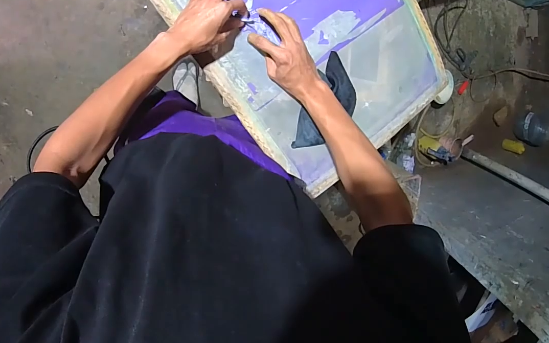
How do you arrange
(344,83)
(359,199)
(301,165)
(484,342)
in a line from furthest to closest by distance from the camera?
(484,342) > (301,165) > (344,83) > (359,199)

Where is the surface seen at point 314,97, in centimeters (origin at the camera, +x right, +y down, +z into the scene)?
(6.6, -11.8, 49.7)

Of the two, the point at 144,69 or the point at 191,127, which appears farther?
the point at 191,127

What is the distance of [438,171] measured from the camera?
183.5 centimetres

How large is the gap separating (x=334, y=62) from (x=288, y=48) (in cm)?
12.3

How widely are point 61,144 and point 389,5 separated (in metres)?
0.61

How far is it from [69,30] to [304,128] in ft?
3.59

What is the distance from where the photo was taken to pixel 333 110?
0.48 meters

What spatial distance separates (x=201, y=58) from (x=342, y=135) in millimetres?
260

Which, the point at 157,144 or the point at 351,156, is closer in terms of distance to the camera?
the point at 157,144

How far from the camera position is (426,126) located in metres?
1.81

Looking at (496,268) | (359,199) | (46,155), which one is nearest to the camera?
(46,155)

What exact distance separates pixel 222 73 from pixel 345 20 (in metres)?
0.25

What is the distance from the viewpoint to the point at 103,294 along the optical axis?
0.583 feet

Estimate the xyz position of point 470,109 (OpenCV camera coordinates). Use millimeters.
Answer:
(1397, -399, 1884)

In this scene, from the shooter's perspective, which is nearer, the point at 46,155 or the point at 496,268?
the point at 46,155

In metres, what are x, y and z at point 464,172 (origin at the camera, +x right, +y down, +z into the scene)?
(1.228, 0.032, 1.764)

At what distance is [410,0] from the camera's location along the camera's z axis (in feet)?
1.78

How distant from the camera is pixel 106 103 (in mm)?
338

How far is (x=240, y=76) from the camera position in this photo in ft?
1.69

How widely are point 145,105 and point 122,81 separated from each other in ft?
0.48

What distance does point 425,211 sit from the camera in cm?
148.8

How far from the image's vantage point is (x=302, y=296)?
230mm
